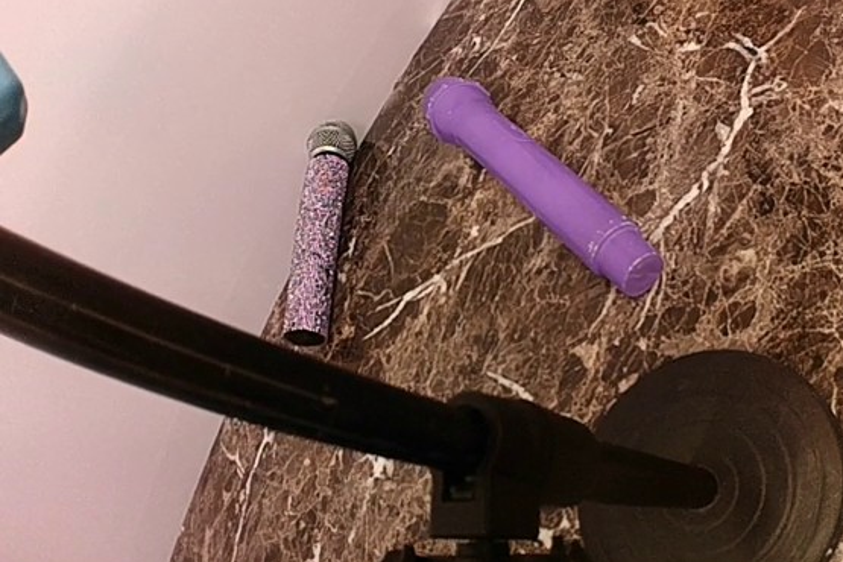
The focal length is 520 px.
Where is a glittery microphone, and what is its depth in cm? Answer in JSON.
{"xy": [331, 145], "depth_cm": 47.3}
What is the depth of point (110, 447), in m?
0.435
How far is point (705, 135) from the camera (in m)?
0.250
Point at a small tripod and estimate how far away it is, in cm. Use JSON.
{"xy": [710, 483], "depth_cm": 16.4}
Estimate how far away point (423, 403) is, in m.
0.079
